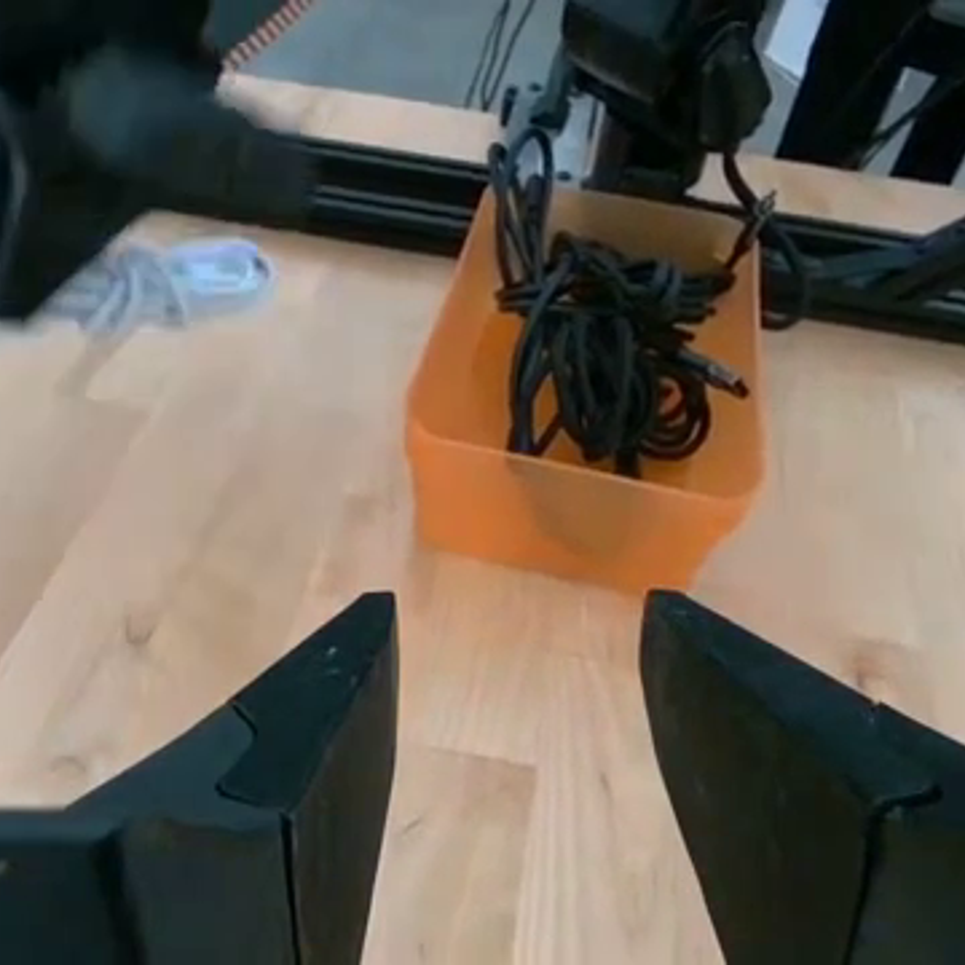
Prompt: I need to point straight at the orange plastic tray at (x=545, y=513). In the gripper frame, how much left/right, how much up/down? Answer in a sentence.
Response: Aligning the claw with the orange plastic tray at (x=545, y=513) in the gripper frame takes 2.8 cm to the right and 5.7 cm down.

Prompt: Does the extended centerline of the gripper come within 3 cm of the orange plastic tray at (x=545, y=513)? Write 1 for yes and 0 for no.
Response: 0

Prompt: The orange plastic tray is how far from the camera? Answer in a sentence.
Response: The camera is 30.7 cm from the orange plastic tray.

